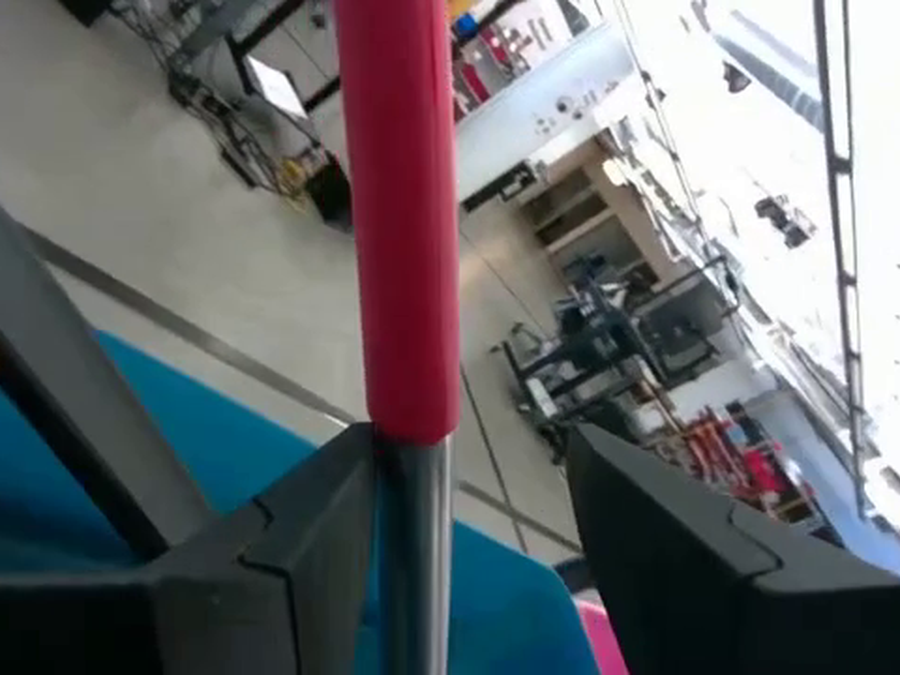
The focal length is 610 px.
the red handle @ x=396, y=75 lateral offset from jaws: Left: 1.3cm.
